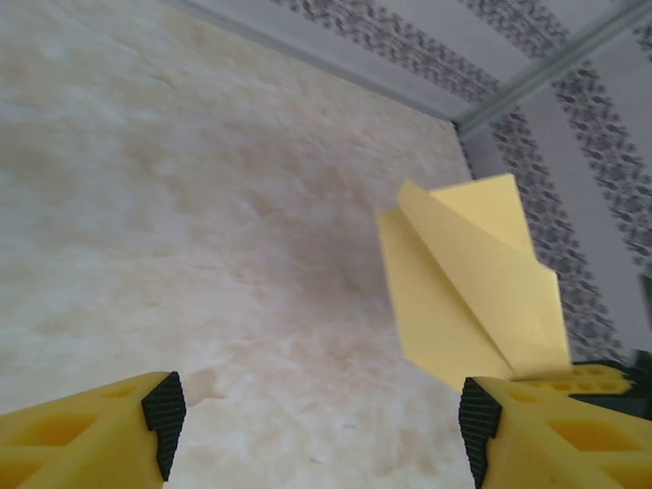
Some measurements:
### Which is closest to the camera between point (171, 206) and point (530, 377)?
That would be point (530, 377).

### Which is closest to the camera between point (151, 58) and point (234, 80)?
That would be point (151, 58).

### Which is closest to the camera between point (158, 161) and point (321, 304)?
That would be point (158, 161).

